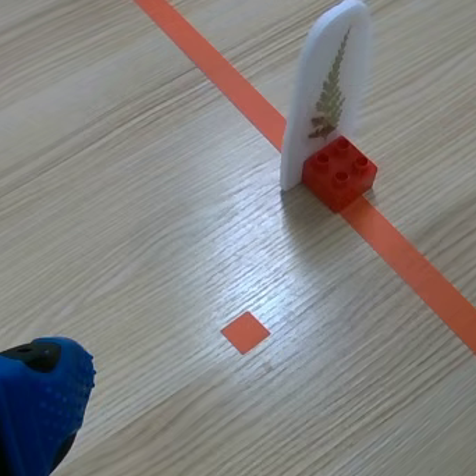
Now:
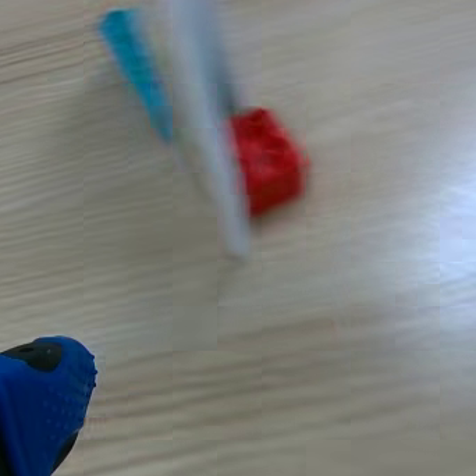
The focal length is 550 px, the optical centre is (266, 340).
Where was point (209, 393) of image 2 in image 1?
out of view
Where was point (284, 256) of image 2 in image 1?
out of view
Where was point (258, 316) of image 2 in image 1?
out of view
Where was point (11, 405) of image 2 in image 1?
on the gripper
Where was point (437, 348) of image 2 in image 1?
out of view
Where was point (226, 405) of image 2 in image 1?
out of view
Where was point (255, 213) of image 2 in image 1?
out of view
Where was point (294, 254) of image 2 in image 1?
out of view
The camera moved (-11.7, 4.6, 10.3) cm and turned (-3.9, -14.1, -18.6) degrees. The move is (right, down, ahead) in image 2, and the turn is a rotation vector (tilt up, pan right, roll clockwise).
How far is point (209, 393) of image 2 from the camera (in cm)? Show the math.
Same point in image 1: out of view, so can't triangulate
Estimated depth ≈ 19.9 cm
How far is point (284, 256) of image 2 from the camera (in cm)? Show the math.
Same point in image 1: out of view, so can't triangulate
Estimated depth ≈ 21.4 cm
